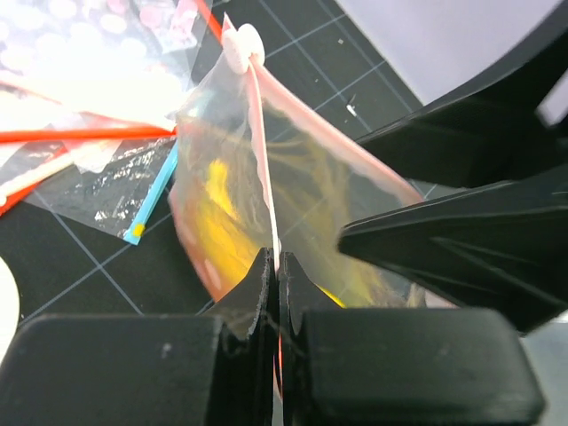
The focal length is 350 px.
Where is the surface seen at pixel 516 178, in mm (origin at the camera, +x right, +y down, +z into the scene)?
(111, -17, 164)

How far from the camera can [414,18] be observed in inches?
23.61

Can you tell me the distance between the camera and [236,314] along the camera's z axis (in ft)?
0.258

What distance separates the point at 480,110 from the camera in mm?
156

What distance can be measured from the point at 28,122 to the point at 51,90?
1.77 inches

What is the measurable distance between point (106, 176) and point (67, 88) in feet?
0.376

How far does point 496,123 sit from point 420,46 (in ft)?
1.804

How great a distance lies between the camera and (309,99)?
0.528 metres

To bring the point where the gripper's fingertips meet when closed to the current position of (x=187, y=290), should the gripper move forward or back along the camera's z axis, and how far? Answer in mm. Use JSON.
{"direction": "forward", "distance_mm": 244}

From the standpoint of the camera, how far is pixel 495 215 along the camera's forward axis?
11.0 centimetres

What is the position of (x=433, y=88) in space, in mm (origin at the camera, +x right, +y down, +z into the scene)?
(277, -236, 646)

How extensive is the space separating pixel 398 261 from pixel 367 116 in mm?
467

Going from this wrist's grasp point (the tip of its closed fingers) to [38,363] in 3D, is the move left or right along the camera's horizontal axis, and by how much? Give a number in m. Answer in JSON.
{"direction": "left", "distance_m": 0.019}

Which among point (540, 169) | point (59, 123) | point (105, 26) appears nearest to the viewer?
point (540, 169)

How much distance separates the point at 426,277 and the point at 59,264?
36.0 centimetres

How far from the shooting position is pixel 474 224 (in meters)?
0.116

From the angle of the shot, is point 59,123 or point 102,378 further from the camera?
point 59,123

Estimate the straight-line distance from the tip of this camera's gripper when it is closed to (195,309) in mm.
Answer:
274

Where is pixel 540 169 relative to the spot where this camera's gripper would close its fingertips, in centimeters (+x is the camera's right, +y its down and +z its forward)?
(11.5, -3.8, 0.1)

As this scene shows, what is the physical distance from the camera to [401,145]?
0.576 ft

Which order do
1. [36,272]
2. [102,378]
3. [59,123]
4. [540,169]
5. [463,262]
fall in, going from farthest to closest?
[59,123]
[36,272]
[540,169]
[463,262]
[102,378]

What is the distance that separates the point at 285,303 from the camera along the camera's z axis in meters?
0.087

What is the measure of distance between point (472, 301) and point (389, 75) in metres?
0.557

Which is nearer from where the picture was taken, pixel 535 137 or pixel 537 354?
pixel 535 137

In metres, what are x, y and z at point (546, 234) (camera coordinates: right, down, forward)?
(0.085, 0.006, 0.112)

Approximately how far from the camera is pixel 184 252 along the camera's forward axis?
0.402m

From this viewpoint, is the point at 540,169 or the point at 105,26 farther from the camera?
the point at 105,26
